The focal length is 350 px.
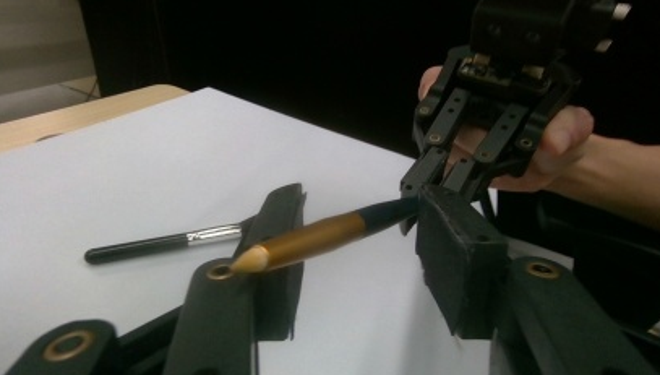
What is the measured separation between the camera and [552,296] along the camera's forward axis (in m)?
0.060

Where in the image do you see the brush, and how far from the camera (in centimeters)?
(323,236), 6.8 centimeters

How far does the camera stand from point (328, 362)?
0.788 ft

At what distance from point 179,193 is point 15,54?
4.736 feet

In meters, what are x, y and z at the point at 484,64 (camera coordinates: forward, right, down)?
(0.204, 0.089, -0.071)

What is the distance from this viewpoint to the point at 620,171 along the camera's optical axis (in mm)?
291

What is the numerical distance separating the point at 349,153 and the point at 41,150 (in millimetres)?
363

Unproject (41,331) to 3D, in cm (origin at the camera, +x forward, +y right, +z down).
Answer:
(21.9, -18.2, 9.1)

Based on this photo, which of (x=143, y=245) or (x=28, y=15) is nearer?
(x=143, y=245)

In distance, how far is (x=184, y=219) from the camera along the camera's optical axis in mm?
328

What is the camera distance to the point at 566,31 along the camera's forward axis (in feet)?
0.590

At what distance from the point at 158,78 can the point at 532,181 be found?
57.08 inches

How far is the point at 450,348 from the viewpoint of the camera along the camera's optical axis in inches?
10.53

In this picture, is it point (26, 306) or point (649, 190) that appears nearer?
point (26, 306)

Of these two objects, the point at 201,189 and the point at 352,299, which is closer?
the point at 352,299

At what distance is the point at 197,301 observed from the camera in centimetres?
6.4

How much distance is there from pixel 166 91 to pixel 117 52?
813 mm

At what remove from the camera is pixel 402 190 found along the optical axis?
16.0cm
